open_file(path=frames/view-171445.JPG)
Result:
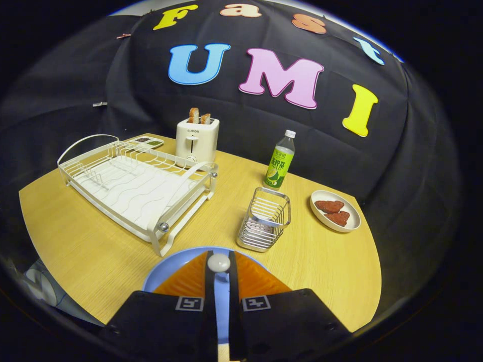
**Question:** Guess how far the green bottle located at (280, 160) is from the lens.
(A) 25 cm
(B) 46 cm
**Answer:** B

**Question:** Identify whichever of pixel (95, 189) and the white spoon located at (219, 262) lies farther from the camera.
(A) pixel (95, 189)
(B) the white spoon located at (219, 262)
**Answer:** A

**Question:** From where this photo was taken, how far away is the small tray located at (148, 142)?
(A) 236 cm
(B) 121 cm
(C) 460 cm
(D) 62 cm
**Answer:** D

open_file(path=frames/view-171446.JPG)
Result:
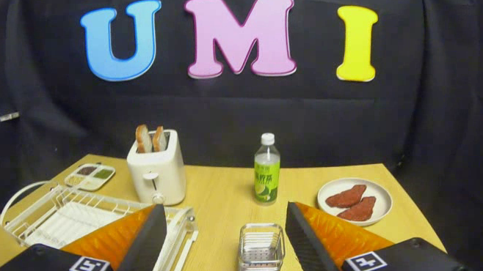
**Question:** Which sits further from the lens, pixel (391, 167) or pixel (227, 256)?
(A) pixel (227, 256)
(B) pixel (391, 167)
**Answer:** B

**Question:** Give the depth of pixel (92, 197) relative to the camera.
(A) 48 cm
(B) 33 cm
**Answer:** A

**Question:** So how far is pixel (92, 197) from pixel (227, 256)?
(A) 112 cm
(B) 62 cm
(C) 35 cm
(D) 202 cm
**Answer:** C

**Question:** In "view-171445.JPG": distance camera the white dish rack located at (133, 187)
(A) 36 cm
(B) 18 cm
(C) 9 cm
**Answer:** A

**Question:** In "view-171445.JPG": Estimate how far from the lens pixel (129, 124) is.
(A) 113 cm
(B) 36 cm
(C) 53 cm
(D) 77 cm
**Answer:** D

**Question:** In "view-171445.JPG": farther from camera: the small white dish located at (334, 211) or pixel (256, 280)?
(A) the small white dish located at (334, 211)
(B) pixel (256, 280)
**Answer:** A

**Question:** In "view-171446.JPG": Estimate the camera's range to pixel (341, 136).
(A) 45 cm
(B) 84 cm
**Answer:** B

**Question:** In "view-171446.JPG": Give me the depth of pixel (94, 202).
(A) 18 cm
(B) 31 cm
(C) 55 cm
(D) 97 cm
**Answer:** C

